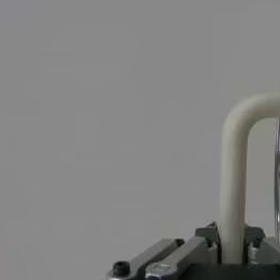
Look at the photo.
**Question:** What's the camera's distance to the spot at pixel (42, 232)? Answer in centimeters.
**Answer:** Approx. 54.6 centimeters.

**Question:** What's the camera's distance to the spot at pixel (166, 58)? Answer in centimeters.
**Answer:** Approx. 47.1 centimeters.

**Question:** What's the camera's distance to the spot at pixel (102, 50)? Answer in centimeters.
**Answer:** Approx. 48.2 centimeters.

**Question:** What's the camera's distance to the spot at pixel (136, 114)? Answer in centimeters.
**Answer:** Approx. 49.2 centimeters.

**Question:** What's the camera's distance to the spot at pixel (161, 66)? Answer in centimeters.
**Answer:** Approx. 47.4 centimeters.

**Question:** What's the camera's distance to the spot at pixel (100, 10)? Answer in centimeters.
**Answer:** Approx. 47.4 centimeters.

